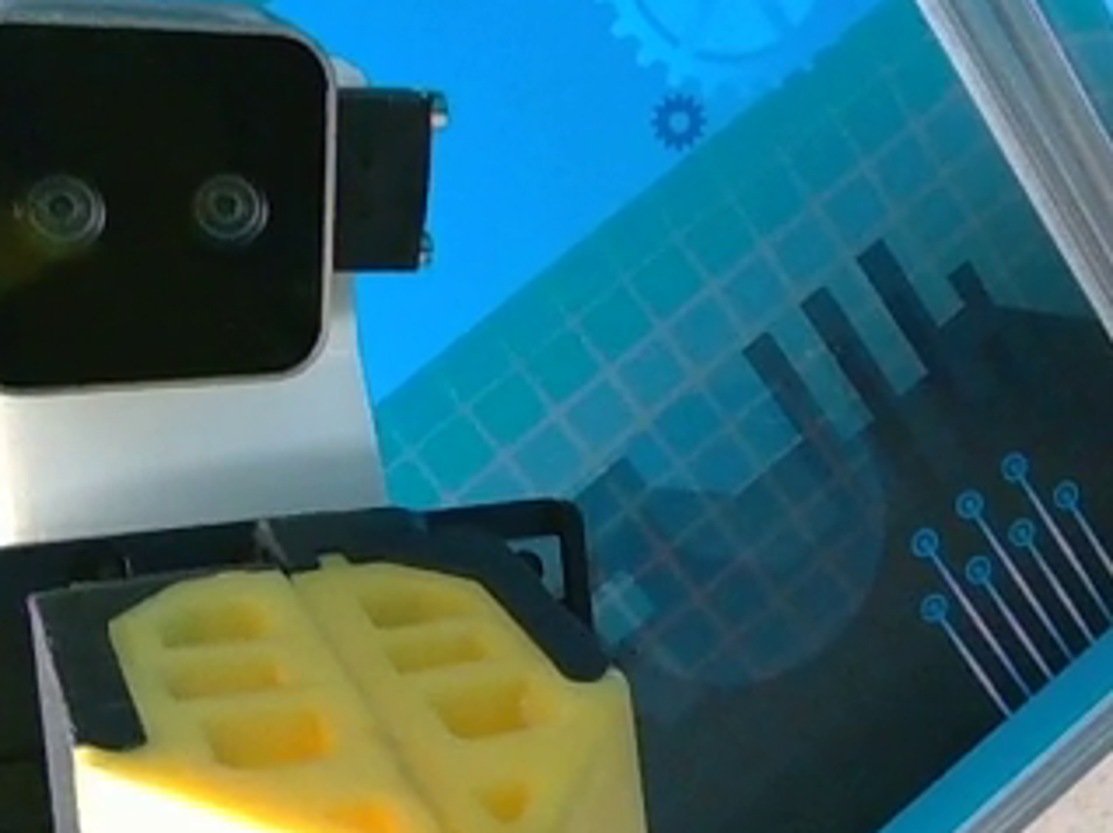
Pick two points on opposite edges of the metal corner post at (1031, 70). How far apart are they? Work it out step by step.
Real size ≈ 5.4 cm
Opposite edges: (974, 104), (1062, 53)
Apparent size = √((1062 − 974)² + (104 − 53)²) = 102 px
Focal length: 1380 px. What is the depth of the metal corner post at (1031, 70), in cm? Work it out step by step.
Distance from the camera = focal length × real size ÷ apparent size = 1380 × 5.4 ÷ 102 = 73.1 cm
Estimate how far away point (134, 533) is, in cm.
16.4
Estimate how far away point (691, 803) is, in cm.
83.3
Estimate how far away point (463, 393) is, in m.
0.741
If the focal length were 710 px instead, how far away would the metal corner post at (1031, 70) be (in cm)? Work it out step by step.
Distance from the camera = focal length × real size ÷ apparent size = 710 × 5.4 ÷ 102 = 37.6 cm
